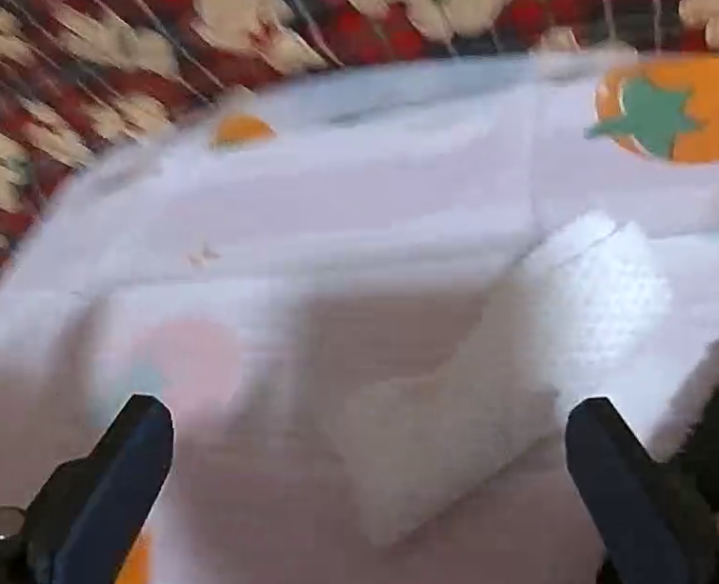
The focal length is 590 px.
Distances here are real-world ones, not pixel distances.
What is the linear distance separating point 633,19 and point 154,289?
10.80 inches

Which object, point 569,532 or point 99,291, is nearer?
point 569,532

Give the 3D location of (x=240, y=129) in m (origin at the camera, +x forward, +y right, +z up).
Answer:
(0.348, -0.074, 0.100)

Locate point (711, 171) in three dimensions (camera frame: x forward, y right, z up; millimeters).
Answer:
(202, 142, 46)

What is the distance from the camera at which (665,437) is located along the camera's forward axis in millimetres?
146

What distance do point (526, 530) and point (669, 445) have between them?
4.6 cm

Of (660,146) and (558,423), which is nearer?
(558,423)

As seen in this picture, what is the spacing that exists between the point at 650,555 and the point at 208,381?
0.189 meters

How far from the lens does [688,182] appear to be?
20.3cm

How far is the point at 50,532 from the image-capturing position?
0.072 metres

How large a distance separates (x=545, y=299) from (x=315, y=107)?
0.216 meters

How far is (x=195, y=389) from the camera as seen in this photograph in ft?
0.758

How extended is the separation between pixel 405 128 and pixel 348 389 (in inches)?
6.11

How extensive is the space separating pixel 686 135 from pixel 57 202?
43.1 centimetres

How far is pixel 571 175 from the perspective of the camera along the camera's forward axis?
0.232m

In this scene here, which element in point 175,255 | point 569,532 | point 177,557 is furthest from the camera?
point 175,255

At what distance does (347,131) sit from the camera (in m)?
0.316

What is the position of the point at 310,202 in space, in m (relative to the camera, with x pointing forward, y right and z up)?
(0.288, -0.024, 0.044)

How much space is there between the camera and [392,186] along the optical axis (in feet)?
0.894

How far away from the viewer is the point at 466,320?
0.669 feet

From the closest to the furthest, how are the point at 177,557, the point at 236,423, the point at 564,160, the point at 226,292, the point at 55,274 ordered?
the point at 177,557 < the point at 236,423 < the point at 564,160 < the point at 226,292 < the point at 55,274

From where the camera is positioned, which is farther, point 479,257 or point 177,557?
point 479,257

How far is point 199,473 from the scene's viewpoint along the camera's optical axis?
201 millimetres
